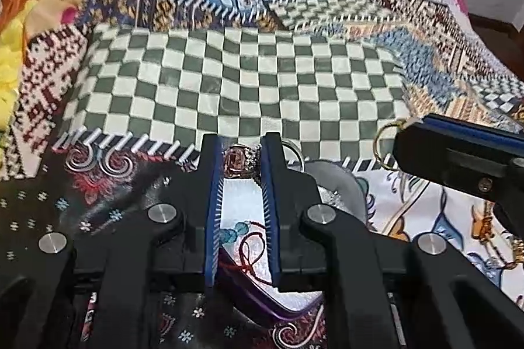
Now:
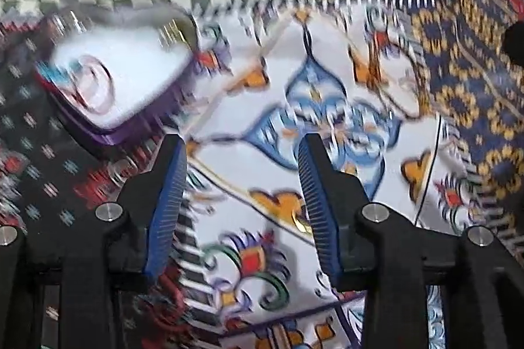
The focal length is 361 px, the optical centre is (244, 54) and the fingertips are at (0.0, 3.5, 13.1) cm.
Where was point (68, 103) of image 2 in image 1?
[241, 273]
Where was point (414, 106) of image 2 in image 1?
[510, 255]
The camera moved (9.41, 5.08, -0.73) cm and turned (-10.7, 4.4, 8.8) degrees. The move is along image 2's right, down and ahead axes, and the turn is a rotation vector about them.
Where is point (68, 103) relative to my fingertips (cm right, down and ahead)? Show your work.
In image 1: (241, 273)
Lens distortion: too large to triangulate
Estimated depth ~ 16.3 cm
Right of the camera ~ -8.8 cm
Down from the camera ~ 2.4 cm
Offset = (right, down, depth) - fingertips = (-8.8, 2.4, 16.3) - (0.0, 3.5, 13.1) = (-8.8, -1.1, 3.2) cm
Between the fingers? no
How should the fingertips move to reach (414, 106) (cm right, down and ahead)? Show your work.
In image 1: (510, 255)
Lens distortion: too large to triangulate
Estimated depth ~ 25.0 cm
Right of the camera ~ 12.9 cm
Down from the camera ~ 3.9 cm
Offset = (right, down, depth) - fingertips = (12.9, 3.9, 25.0) - (0.0, 3.5, 13.1) = (12.9, 0.4, 11.9) cm
Between the fingers? no
